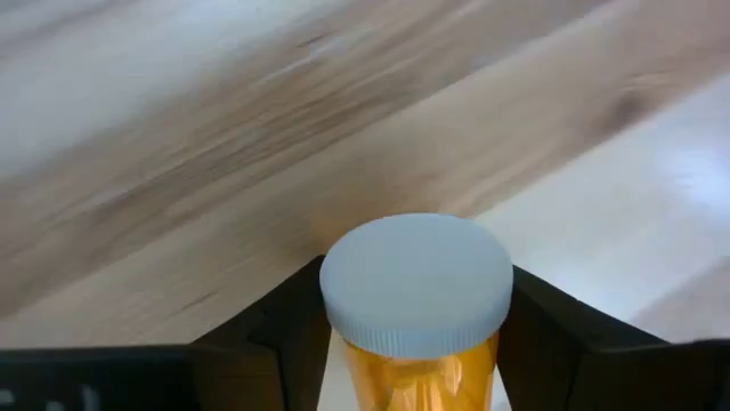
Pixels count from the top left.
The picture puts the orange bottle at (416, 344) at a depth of 7.2 centimetres.
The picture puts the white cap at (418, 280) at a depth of 8.2 centimetres.
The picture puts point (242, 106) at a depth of 9.4 centimetres.
